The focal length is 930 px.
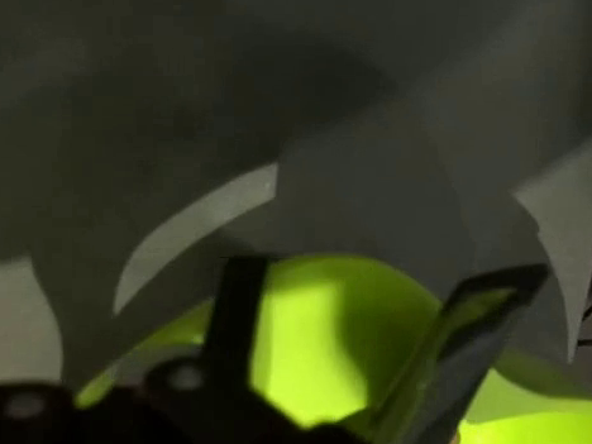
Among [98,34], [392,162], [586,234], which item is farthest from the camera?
[586,234]

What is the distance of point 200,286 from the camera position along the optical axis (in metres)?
0.254

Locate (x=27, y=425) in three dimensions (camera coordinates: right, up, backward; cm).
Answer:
(-3.0, -2.3, -10.7)

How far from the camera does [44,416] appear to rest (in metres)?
0.108

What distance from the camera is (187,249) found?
0.248 metres

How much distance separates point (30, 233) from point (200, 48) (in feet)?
0.198

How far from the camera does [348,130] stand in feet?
0.840

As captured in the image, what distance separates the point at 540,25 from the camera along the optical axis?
0.272 metres

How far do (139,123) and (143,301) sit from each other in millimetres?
50

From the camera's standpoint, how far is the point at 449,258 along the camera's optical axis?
0.961 ft

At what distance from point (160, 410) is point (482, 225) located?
0.195 m

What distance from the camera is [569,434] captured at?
0.273 meters

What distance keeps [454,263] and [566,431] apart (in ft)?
0.200

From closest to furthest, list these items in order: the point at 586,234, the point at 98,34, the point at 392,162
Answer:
the point at 98,34
the point at 392,162
the point at 586,234

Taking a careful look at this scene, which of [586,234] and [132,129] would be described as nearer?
[132,129]

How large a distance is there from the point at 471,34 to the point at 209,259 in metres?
0.097

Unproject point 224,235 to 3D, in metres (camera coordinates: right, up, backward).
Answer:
(-0.019, -0.004, -0.251)

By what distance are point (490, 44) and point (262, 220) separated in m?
0.084

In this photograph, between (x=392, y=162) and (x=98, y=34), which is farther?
(x=392, y=162)

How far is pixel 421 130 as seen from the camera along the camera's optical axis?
0.879 ft

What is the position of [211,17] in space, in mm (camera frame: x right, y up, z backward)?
(-20, 50, -224)

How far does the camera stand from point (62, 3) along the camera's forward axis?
0.208 m
